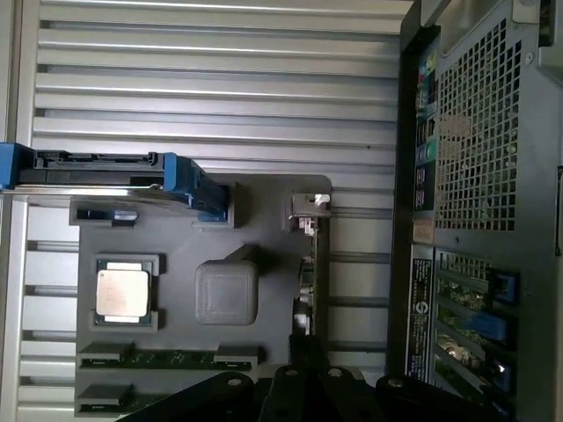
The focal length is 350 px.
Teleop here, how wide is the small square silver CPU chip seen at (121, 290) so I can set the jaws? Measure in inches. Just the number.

1.7

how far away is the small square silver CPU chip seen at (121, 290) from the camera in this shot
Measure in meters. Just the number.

0.279

